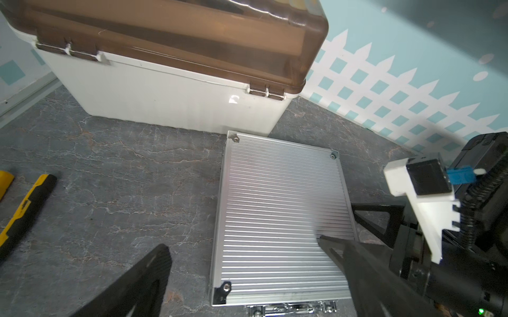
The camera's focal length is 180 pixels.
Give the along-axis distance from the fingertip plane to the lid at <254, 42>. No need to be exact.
I'd say 17 cm.
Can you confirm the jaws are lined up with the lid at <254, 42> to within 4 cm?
nope
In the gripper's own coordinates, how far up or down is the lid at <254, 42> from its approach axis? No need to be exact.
Shift 10 cm up.
